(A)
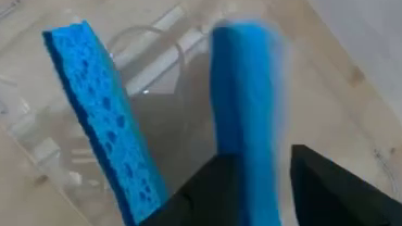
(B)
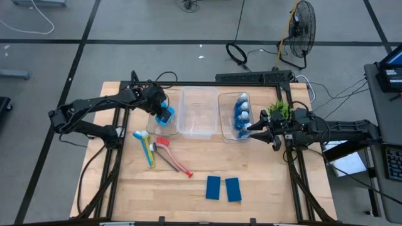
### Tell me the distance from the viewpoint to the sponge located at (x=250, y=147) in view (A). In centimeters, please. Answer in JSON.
{"result_cm": 11.0}

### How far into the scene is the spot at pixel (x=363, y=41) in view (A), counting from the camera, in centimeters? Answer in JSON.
{"result_cm": 20.5}

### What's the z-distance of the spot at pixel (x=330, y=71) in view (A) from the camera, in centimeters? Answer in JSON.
{"result_cm": 20.2}

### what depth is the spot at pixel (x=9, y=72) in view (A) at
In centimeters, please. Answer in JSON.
{"result_cm": 17.8}

